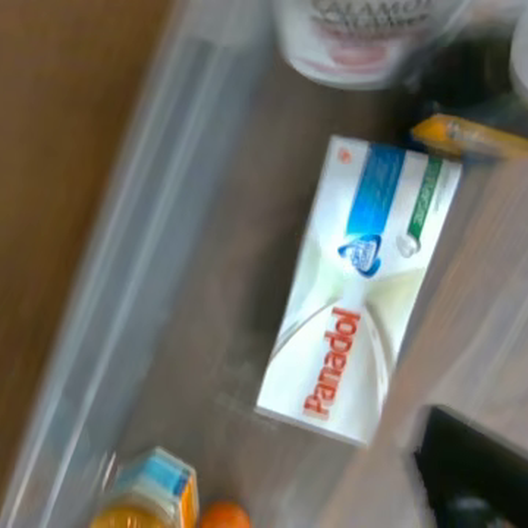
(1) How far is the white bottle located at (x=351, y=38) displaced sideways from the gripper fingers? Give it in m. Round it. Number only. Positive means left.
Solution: -0.05
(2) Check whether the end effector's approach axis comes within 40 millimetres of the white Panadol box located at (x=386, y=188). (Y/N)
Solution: N.
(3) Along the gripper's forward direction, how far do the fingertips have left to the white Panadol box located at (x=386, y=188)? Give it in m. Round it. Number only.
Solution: 0.11
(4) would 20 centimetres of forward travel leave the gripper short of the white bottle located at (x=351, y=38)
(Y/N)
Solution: N.
